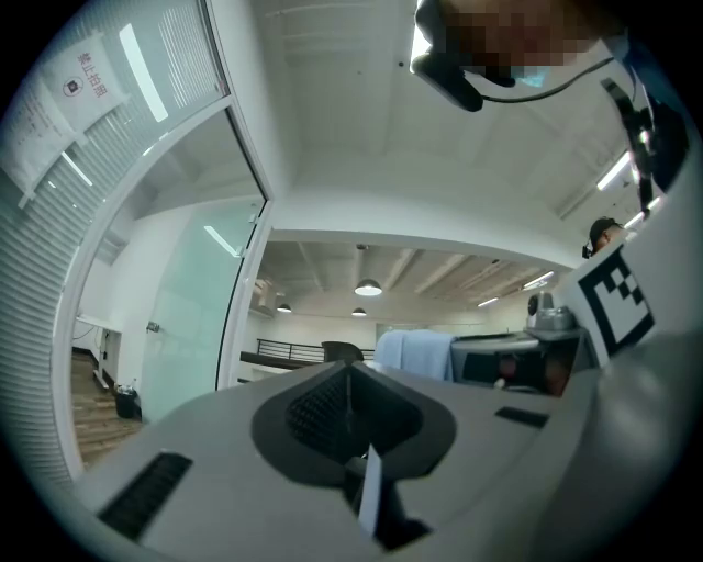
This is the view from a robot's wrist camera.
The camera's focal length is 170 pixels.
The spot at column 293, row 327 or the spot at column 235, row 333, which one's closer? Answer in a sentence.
Looking at the spot at column 235, row 333 and the spot at column 293, row 327, what sits nearer the lens is the spot at column 235, row 333.
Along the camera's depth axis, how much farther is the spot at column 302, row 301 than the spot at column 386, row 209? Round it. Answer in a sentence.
Seen from the camera, the spot at column 302, row 301 lies further off than the spot at column 386, row 209 by about 5.5m.
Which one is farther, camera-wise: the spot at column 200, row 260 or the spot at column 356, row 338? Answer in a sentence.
As for the spot at column 200, row 260 and the spot at column 356, row 338, the farther away is the spot at column 356, row 338.
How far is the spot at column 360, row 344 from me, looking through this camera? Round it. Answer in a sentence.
From the lens, the spot at column 360, row 344 is about 6.7m away.
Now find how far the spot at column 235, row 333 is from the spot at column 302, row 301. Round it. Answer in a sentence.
Taking depth into account, the spot at column 302, row 301 and the spot at column 235, row 333 are 6.2m apart.
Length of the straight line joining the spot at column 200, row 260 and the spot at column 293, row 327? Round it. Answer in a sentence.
The distance from the spot at column 200, row 260 to the spot at column 293, row 327 is 6.2m.
